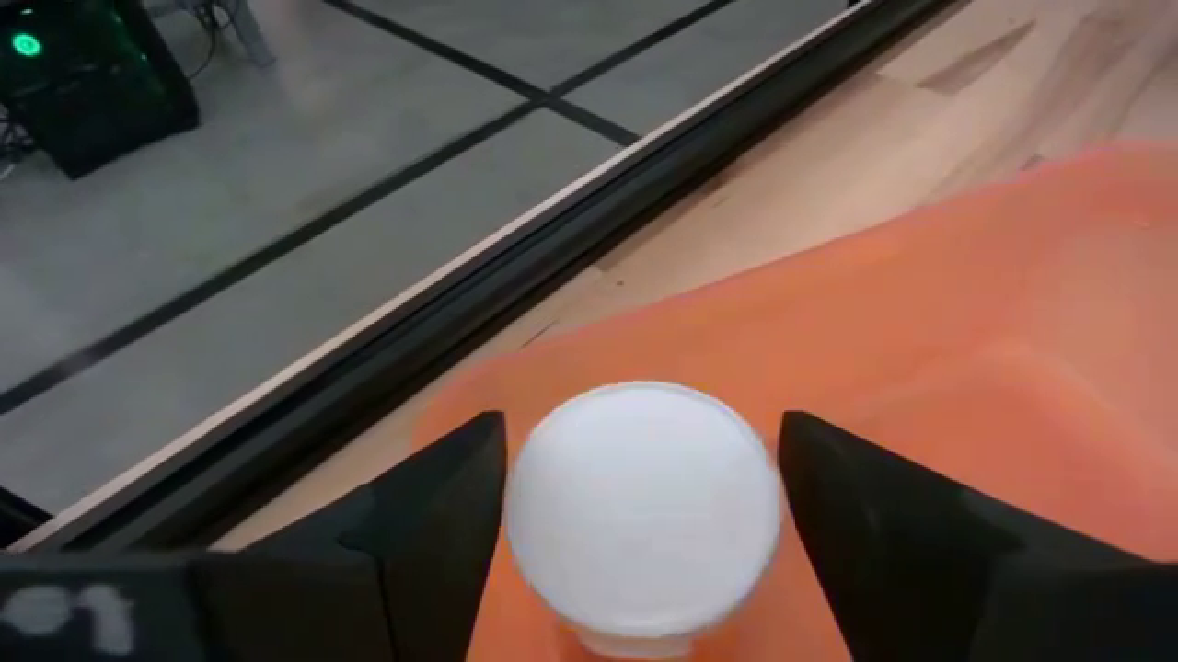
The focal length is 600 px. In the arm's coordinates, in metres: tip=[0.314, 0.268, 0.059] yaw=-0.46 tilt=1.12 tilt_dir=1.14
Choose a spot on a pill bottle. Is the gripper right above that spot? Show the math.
Pill bottle: at (641, 506)
Spot straight below the gripper: (648, 440)
Offset right in the picture ≈ -0.002 m
Offset up in the picture ≈ -0.017 m
Picture right, in the arm's axes = (cos(yaw), sin(yaw)) = (cos(-0.46), sin(-0.46)) = (0.896, -0.444)
Picture up, in the arm's axes = (-sin(yaw), cos(yaw)) = (0.444, 0.896)
Move = offset right × picture right + offset up × picture up = -0.002 × (0.896, -0.444) + (-0.017) × (0.444, 0.896) = (-0.009, -0.014) m
New position = tip + move = (0.314, 0.268) + (-0.009, -0.014) = (0.305, 0.254) m
Distance to move = √((-0.009)² + (-0.014)²) = 0.017 m
Lined up (within 0.02 m)? 0.017 < 0.02, so yes
